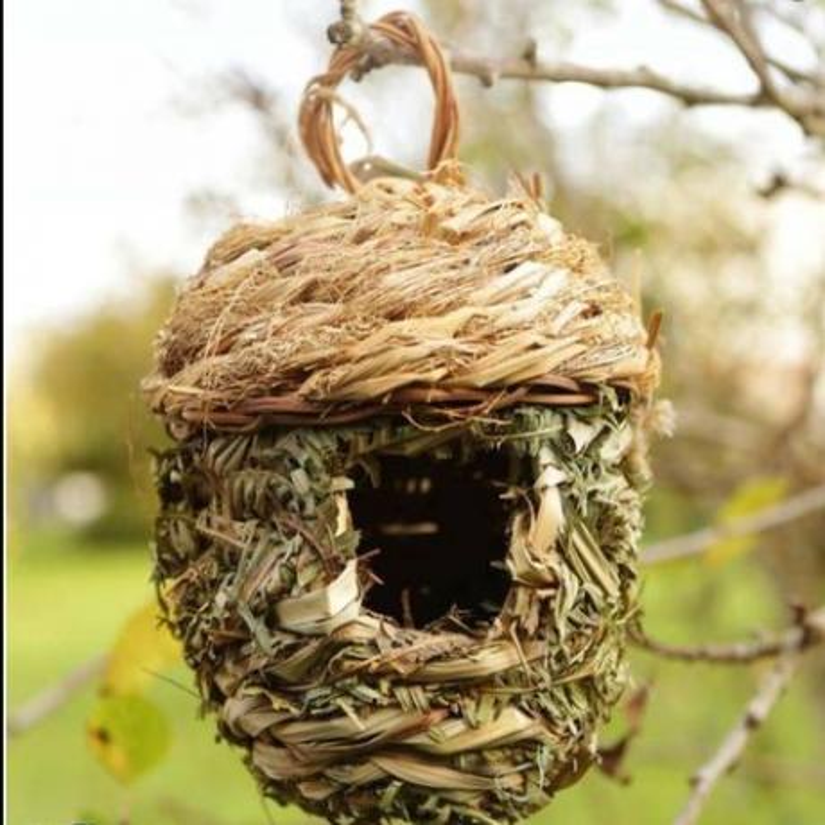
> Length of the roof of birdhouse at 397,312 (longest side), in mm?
133 mm
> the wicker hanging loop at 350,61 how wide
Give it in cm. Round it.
5 cm
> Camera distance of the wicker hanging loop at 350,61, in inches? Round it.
29 in
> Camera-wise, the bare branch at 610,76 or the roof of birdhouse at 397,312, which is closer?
the roof of birdhouse
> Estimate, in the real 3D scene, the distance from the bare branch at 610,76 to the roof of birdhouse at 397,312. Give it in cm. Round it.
16 cm
